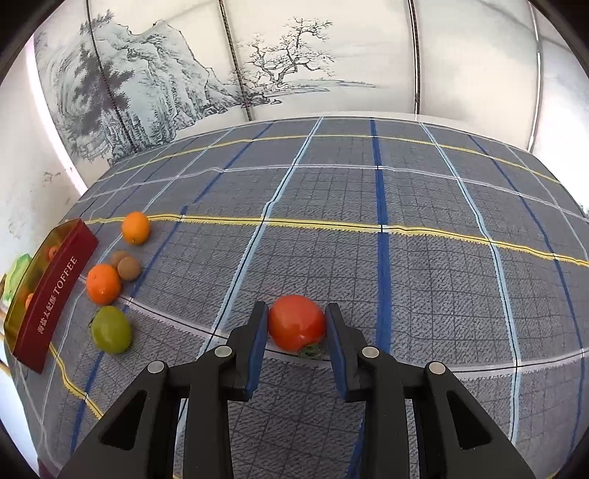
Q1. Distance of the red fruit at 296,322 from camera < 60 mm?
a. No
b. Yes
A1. a. No

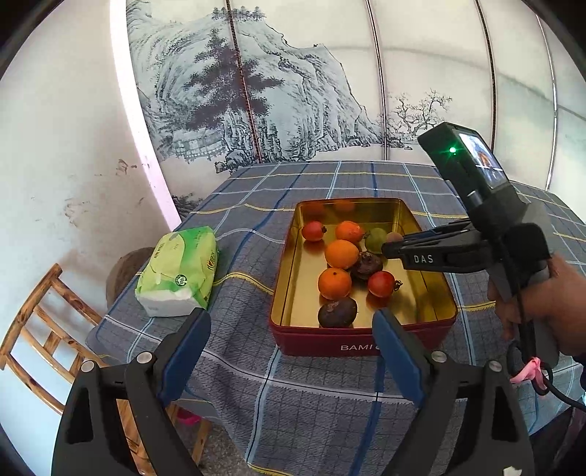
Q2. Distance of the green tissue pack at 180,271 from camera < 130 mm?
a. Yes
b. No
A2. b. No

